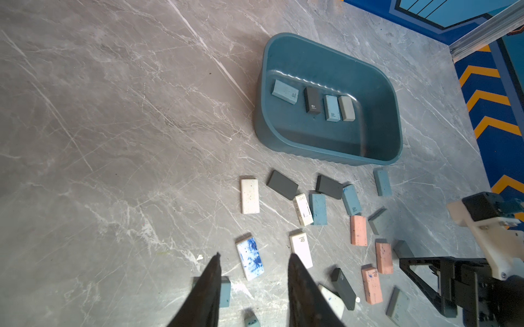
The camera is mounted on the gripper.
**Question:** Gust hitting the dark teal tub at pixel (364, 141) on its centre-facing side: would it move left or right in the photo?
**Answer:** Right.

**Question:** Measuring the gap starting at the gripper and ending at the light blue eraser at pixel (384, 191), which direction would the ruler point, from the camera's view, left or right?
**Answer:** Right.

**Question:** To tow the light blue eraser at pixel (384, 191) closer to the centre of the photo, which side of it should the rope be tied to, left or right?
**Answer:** Left.

